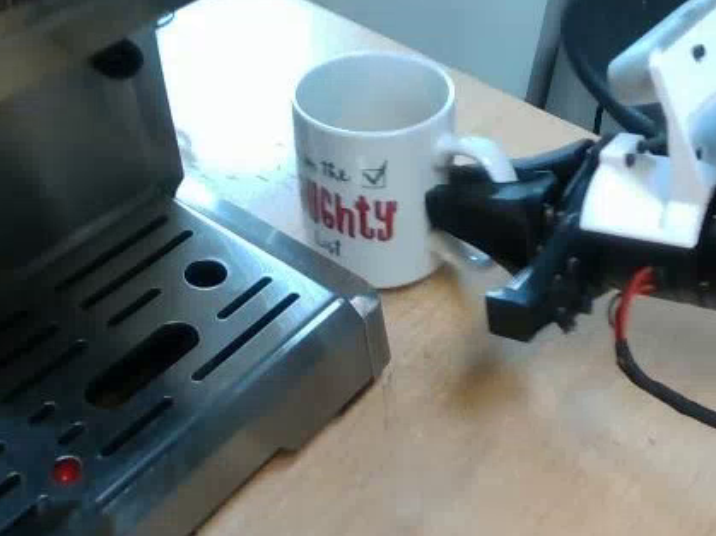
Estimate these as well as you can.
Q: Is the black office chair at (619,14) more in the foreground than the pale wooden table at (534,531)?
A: nope
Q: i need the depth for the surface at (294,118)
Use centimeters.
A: about 50.0 centimeters
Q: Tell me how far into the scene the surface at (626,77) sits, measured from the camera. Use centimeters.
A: about 40.6 centimeters
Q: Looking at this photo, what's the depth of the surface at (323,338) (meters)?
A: about 0.446 meters
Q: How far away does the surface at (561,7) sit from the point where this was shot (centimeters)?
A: about 145.1 centimeters
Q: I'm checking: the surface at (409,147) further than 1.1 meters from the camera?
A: nope
